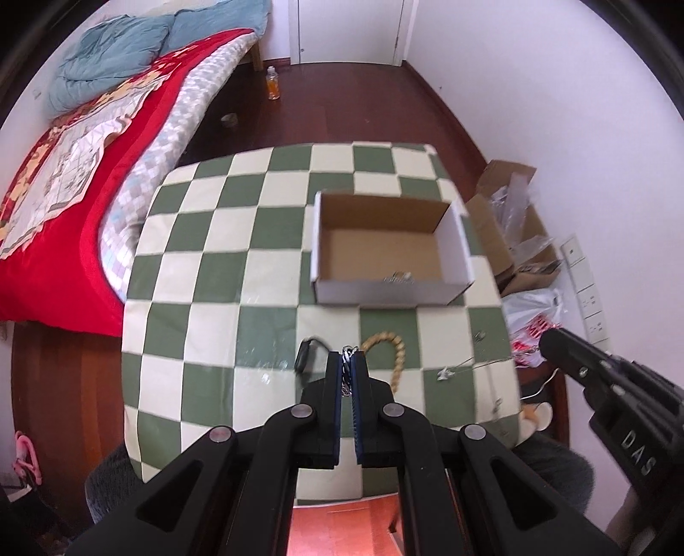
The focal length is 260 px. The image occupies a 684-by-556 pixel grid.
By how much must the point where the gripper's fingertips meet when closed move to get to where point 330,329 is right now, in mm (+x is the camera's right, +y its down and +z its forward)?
(-16, 13, 183)

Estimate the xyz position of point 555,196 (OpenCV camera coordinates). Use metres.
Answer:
(0.737, -0.327, 0.649)

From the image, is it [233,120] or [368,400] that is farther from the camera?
[233,120]

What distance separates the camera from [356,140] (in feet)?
3.641

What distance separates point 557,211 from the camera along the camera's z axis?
2.137ft

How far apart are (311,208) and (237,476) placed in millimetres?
367

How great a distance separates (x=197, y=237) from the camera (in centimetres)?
35.2

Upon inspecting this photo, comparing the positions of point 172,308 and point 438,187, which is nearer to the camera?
point 172,308

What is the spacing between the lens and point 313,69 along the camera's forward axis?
1.492 m

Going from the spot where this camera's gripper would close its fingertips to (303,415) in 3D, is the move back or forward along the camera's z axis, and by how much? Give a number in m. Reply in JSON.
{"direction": "back", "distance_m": 0.054}

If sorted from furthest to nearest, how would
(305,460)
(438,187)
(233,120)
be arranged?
(233,120) → (438,187) → (305,460)

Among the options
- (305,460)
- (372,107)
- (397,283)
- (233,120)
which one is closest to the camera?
(305,460)

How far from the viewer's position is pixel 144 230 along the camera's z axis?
354 mm

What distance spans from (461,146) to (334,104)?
29.97 inches

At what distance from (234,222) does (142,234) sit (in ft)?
0.616

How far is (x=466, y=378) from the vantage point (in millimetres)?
297

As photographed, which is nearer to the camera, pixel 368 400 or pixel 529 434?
pixel 368 400

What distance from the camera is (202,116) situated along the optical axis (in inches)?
23.37

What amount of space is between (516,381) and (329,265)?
0.311m

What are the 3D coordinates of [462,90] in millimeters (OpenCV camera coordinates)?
(656, -1099, 1021)

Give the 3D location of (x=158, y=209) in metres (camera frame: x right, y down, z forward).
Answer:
(-0.335, -0.145, 0.371)

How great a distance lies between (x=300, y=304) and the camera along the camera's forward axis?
32.3 cm

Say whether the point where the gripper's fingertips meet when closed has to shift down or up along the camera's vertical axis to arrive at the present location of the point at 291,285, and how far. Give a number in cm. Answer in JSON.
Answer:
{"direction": "up", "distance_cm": 4.0}

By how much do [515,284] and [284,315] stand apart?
69.9cm

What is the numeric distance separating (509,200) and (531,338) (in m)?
0.486

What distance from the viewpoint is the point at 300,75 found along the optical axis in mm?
1434

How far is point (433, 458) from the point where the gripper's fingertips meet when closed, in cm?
7.9
